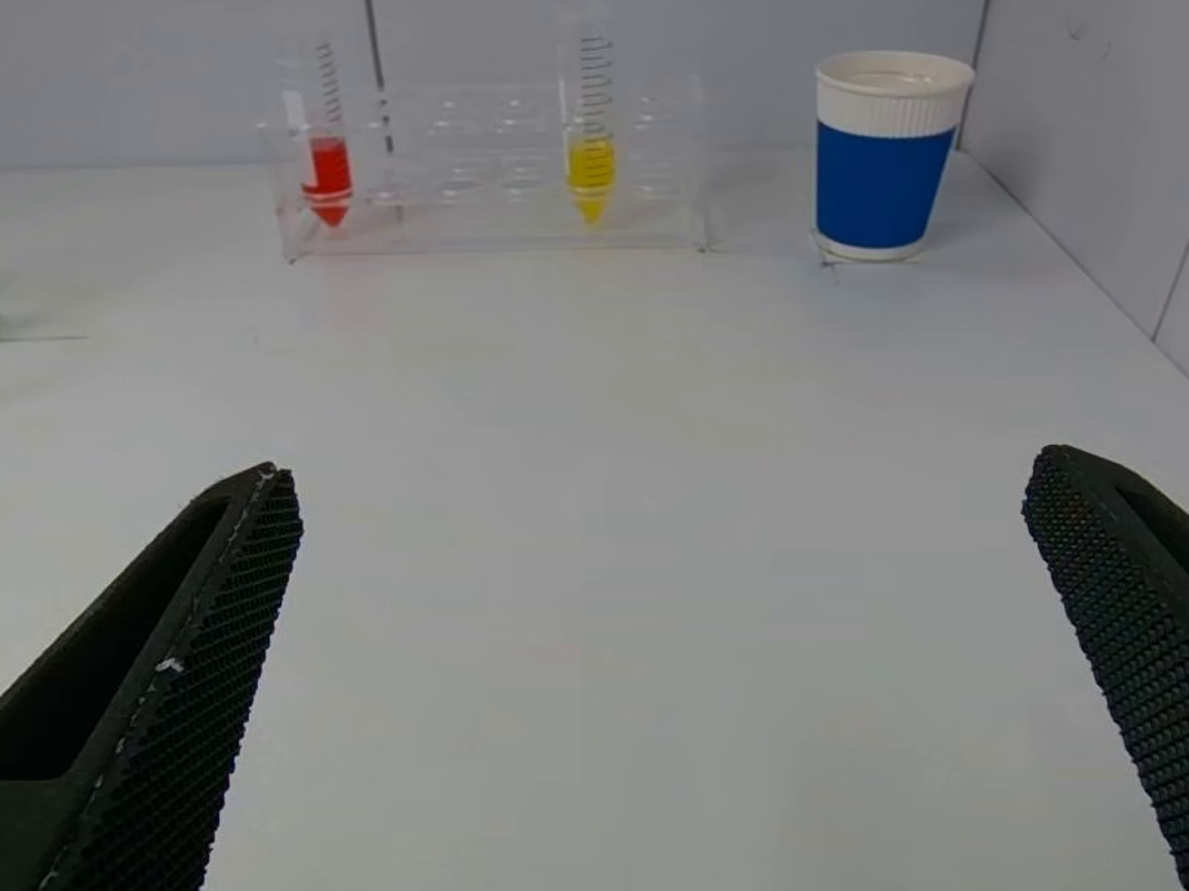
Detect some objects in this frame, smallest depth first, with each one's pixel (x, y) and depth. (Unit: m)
- blue paper cup: [887, 122], 0.457 m
- tube with yellow liquid: [587, 54], 0.486 m
- tube with red liquid: [328, 186], 0.527 m
- clear test tube rack: [444, 168], 0.633 m

